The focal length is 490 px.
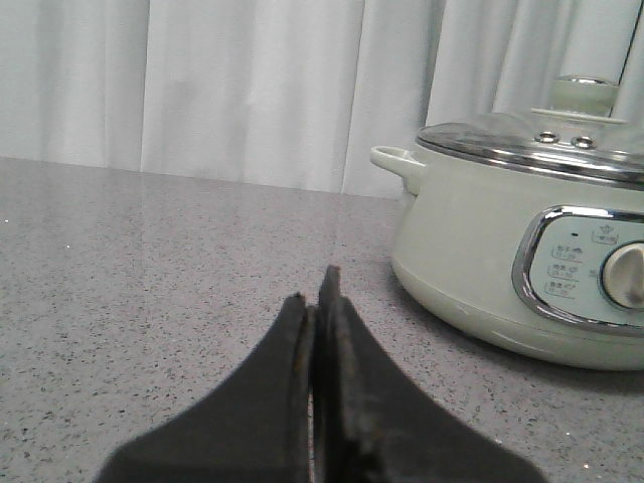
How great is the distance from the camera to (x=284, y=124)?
0.757m

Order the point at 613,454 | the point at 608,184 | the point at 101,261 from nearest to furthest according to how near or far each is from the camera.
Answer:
the point at 613,454
the point at 608,184
the point at 101,261

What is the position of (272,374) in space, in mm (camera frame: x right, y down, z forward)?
(-8, 25, 81)

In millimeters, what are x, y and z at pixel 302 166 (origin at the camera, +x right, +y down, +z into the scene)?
(-32, -84, 782)

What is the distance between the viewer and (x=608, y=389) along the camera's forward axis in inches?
12.45

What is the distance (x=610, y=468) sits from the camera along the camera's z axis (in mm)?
247

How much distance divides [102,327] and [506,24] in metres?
0.683

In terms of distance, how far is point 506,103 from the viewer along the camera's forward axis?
2.488 ft

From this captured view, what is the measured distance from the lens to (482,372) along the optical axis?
0.320 meters

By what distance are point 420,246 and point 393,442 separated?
310mm

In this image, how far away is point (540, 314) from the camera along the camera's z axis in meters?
0.305

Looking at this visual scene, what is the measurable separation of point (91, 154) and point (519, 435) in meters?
0.703

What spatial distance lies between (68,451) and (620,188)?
1.032 feet

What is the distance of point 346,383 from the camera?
0.081 m

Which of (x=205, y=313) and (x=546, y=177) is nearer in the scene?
(x=546, y=177)

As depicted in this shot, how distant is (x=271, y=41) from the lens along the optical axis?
72.2cm

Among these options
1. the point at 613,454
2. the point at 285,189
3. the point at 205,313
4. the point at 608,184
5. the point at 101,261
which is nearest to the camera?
the point at 613,454

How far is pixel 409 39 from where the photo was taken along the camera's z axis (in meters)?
0.729

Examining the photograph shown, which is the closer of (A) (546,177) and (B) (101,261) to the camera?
(A) (546,177)

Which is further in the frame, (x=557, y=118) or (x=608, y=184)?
(x=557, y=118)

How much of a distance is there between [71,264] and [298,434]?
0.395m

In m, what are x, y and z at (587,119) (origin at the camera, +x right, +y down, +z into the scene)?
(0.191, -0.072, 0.360)
